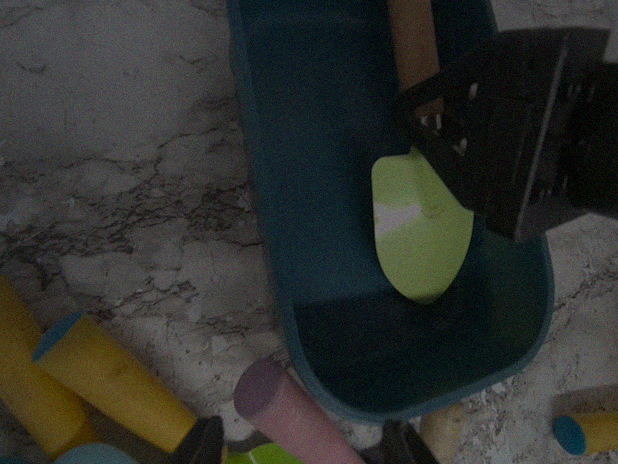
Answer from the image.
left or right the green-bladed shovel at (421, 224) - Right
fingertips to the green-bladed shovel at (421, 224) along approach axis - 5.5 inches
